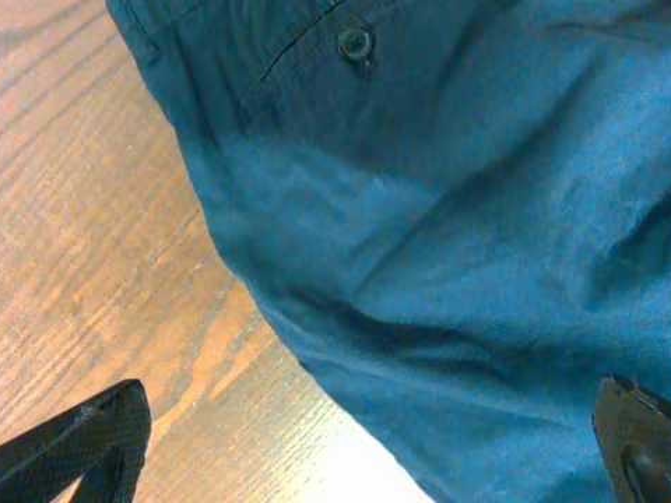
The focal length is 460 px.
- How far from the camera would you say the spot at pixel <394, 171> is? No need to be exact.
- Depth: 20cm.
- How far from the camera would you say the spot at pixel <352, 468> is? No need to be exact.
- Depth: 27cm.
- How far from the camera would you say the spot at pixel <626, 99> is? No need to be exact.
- Depth: 15cm.
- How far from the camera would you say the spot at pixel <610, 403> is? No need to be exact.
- Depth: 9cm.
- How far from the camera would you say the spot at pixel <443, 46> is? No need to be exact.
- Depth: 19cm.
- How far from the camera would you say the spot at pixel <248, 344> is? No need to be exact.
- Depth: 28cm.
